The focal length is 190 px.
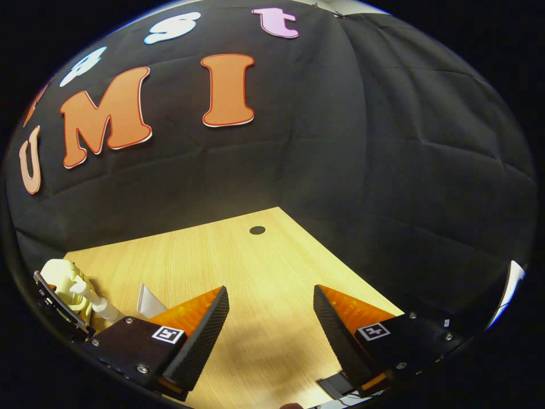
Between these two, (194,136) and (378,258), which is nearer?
(194,136)

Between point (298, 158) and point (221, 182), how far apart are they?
31.4cm

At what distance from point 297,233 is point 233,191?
0.29 metres

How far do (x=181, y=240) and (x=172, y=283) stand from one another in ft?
0.74

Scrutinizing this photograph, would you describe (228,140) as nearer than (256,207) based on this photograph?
Yes

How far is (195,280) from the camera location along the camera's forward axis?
0.41 meters

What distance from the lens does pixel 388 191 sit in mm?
623

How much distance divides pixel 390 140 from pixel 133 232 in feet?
3.47

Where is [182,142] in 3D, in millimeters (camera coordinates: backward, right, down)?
(-483, -276, -219)

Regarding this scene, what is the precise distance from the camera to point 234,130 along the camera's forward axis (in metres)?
0.54

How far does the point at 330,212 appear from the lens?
0.79 metres

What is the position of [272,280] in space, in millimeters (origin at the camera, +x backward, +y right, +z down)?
(-401, 2, 206)

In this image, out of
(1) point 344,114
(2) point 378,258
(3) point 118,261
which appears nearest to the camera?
(3) point 118,261

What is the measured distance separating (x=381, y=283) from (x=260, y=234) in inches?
27.72

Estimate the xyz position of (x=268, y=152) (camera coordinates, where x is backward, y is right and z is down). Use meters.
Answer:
(-0.636, -0.014, -0.215)

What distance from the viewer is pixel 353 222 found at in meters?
0.79

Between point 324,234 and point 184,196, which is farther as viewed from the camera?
point 324,234

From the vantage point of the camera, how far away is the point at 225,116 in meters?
0.50

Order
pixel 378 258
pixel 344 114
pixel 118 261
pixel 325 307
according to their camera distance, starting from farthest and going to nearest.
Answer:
pixel 378 258 → pixel 344 114 → pixel 118 261 → pixel 325 307

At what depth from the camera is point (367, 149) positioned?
64.1 centimetres

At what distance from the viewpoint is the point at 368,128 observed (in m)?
0.60

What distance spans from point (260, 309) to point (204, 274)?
203 millimetres

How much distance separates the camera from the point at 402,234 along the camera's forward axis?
60.4cm
